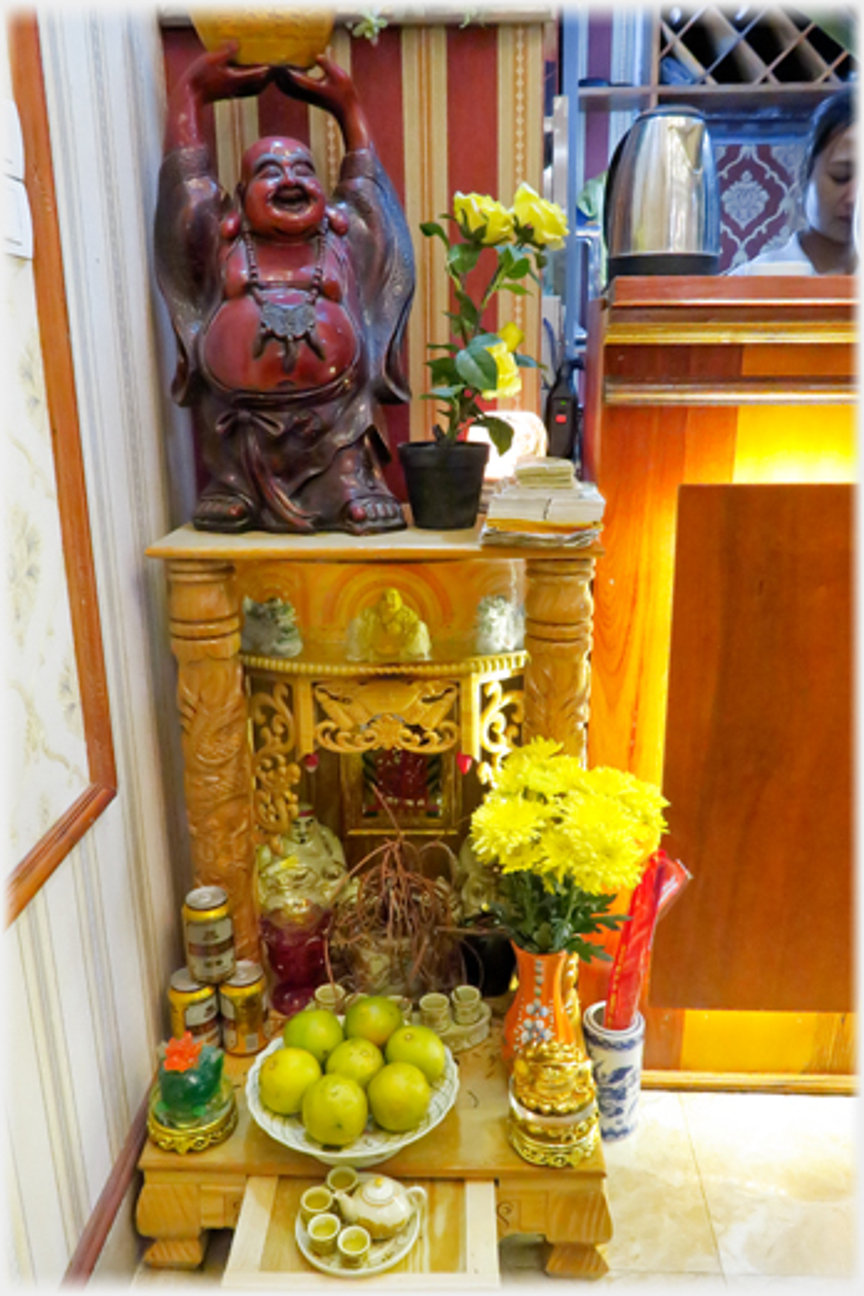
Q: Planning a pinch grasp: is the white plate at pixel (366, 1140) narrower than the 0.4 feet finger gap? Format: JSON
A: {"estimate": false}
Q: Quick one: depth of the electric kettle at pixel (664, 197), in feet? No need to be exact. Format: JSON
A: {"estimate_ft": 5}
